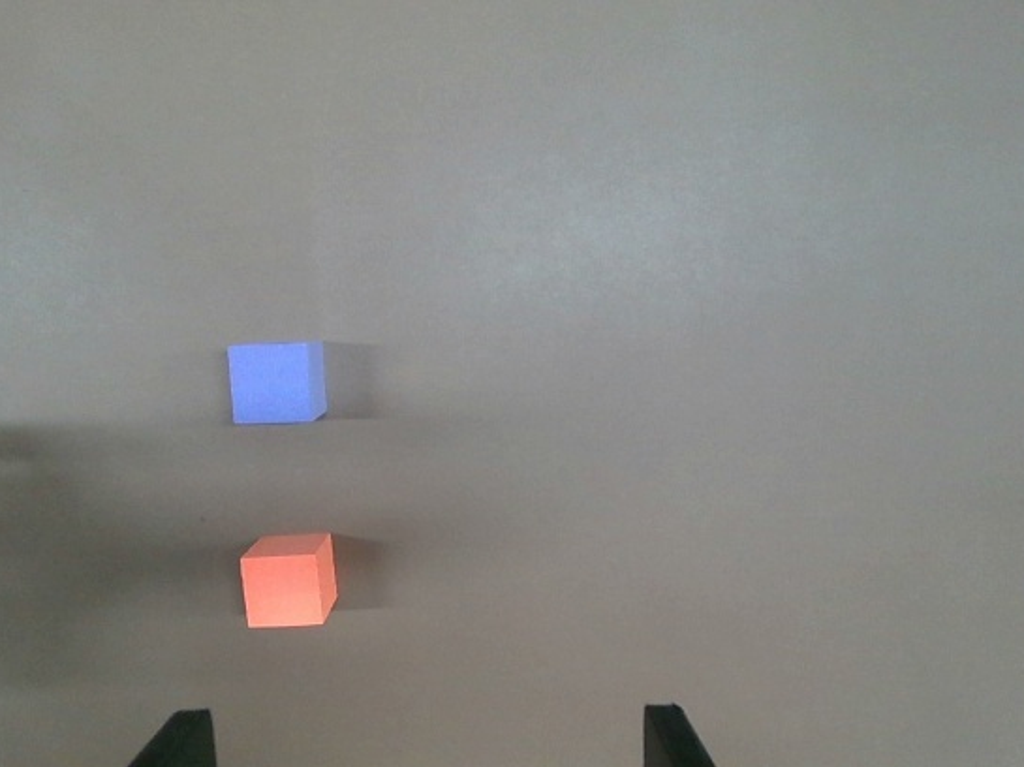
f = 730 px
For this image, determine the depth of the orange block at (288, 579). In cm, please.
Seen from the camera, the orange block at (288, 579) lies at a depth of 58.1cm.
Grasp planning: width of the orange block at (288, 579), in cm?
To grasp the orange block at (288, 579), the gripper must open about 7.7cm.
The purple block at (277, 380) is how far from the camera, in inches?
The camera is separated from the purple block at (277, 380) by 21.7in.
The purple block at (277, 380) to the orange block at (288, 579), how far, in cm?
Measured in 3D, the distance from the purple block at (277, 380) to the orange block at (288, 579) is 15.9cm.
